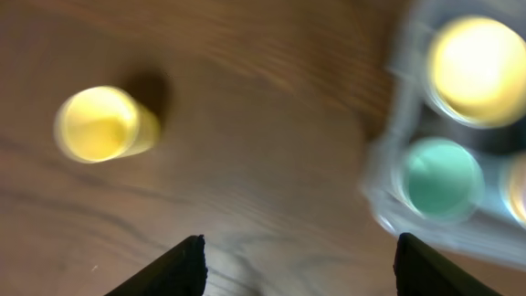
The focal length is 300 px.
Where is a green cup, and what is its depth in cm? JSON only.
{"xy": [441, 185], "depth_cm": 28.6}
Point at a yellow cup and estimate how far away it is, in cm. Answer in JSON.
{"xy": [106, 127], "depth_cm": 35.8}
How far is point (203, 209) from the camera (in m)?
0.385
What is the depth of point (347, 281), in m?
0.386
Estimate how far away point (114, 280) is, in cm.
37.5
